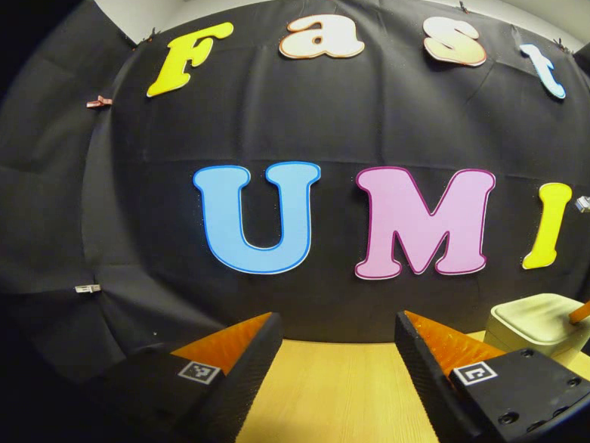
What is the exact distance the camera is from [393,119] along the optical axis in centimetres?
46.0

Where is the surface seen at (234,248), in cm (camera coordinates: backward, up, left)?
(-58.8, -7.6, 15.2)

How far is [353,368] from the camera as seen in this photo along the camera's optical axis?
21.85 inches

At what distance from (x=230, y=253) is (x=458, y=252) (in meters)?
0.569

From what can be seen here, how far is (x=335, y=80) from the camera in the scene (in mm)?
471

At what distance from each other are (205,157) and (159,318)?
0.642 m

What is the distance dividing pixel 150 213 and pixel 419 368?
2.379ft

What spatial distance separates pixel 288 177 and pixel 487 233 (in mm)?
506

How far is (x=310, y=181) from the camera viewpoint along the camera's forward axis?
1.687 feet

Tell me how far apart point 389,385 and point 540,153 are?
2.609ft

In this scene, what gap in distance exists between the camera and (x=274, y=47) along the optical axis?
0.485 meters

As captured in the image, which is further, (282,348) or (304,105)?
(282,348)

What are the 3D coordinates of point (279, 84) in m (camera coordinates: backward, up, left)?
(-0.496, 0.369, 0.052)

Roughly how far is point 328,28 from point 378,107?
0.319 meters

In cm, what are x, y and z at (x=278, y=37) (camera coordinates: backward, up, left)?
(-47.9, 55.9, 7.5)

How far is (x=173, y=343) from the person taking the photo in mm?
705

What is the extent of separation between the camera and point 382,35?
16.71 inches

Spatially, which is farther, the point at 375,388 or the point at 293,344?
the point at 293,344

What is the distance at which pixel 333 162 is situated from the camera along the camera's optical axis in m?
0.506

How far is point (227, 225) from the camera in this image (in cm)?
57.4

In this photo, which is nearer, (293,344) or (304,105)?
(304,105)
